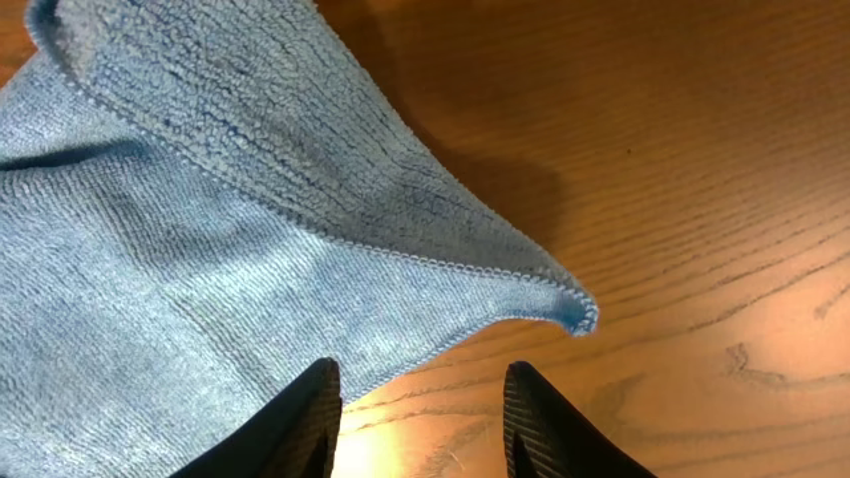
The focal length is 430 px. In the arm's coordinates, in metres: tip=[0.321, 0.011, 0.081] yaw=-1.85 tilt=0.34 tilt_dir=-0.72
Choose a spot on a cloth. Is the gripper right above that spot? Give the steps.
Cloth: pixel (246, 237)
Where the gripper would land: (391, 297)
Error right in the image: about -0.056 m
Error up in the image: about 0.027 m
Image right, in the arm's axes = (cos(yaw), sin(yaw)) = (cos(-1.85), sin(-1.85)) = (-0.276, -0.961)
Image up, in the arm's axes = (-sin(yaw), cos(yaw)) = (0.961, -0.276)
Move = error right * image right + error up * image up = -0.056 * (-0.276, -0.961) + 0.027 * (0.961, -0.276) = (0.041, 0.046) m
New position = tip + move = (0.321, 0.011) + (0.041, 0.046) = (0.362, 0.057) m
Distance to move = sqrt(0.041^2 + 0.046^2) = 0.062 m
Lined up (within 0.02 m)? 0.062 >= 0.02, so no
